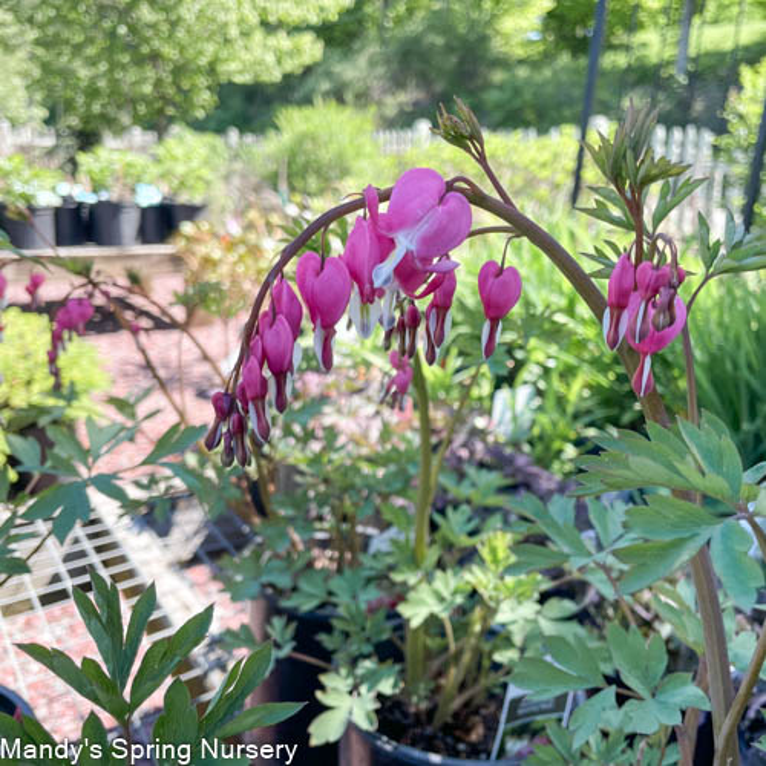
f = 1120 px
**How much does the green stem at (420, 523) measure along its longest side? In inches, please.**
11.8

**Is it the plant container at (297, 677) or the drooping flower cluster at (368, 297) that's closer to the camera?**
drooping flower cluster

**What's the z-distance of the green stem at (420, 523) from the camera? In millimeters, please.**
939

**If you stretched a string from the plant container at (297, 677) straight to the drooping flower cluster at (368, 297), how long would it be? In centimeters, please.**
55.2

